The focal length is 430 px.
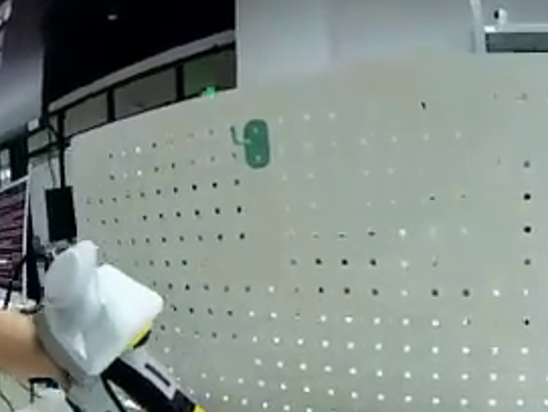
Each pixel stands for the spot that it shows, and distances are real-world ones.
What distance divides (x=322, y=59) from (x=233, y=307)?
264.2 cm

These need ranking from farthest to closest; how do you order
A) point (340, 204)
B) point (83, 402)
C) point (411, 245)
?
1. point (340, 204)
2. point (411, 245)
3. point (83, 402)

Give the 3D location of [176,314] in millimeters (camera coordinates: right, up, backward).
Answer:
(-111, -117, -458)

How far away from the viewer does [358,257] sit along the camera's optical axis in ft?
1.161

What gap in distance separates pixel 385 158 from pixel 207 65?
4012mm

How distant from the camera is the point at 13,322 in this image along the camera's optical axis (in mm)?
261

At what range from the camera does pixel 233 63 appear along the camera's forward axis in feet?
12.770

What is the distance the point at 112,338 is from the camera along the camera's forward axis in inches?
9.59

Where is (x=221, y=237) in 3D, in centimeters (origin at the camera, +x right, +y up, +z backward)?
(-5.2, -3.0, -42.3)

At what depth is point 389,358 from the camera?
348mm

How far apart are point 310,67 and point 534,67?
8.837 feet

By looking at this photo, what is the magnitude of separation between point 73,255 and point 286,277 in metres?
0.203

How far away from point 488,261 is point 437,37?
2766 millimetres

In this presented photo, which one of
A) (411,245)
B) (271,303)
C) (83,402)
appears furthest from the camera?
(271,303)

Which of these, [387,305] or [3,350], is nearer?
[3,350]

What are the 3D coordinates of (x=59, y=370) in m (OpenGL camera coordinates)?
(-0.153, -0.107, -0.255)

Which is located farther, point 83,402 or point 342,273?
point 342,273

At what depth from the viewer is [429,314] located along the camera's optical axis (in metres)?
0.329

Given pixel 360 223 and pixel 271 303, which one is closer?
pixel 360 223

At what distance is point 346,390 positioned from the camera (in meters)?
0.370

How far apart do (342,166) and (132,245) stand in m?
0.269

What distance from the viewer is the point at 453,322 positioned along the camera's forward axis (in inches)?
12.57

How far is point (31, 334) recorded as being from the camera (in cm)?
25.8
